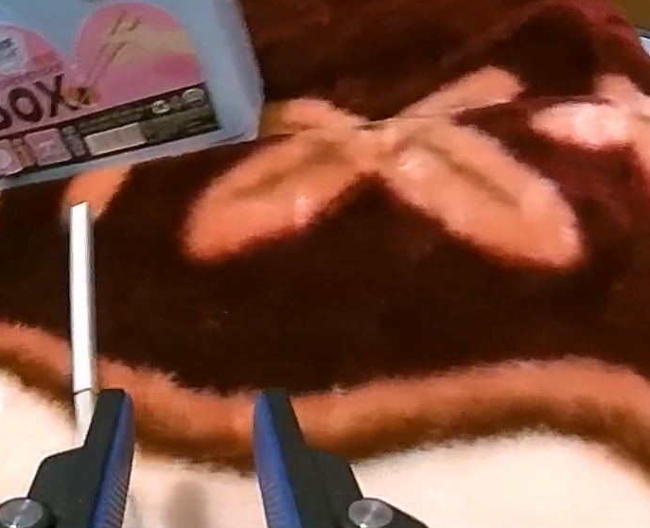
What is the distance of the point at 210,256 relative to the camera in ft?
0.653

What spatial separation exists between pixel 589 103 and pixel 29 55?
234 millimetres

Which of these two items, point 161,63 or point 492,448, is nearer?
point 492,448

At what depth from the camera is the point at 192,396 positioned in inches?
6.47

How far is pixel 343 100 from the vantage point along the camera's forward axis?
0.275 m

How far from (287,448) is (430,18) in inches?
9.74

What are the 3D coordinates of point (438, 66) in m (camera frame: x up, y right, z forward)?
(0.094, 0.058, 0.269)

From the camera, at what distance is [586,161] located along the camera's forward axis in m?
0.198

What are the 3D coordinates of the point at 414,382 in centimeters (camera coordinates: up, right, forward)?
(-3.2, 2.5, 15.7)

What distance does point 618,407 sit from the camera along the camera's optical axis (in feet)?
0.460

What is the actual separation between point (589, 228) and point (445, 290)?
0.056 metres

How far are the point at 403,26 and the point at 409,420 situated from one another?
8.17 inches

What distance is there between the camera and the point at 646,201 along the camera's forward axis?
182 millimetres

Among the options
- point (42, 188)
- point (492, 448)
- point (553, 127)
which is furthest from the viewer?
point (42, 188)

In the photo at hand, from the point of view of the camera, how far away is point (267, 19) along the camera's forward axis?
0.311m

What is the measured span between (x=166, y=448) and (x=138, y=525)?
2.4 cm

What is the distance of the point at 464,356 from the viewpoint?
0.522 feet

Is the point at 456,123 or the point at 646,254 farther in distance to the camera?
the point at 456,123

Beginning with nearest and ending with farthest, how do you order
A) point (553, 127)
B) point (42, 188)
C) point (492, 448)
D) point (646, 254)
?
point (492, 448) → point (646, 254) → point (553, 127) → point (42, 188)

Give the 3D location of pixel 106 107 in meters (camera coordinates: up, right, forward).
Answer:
(0.068, -0.092, 0.230)

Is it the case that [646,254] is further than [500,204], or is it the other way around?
[500,204]

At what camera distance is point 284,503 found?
0.087m

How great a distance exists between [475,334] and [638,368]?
5.0 centimetres
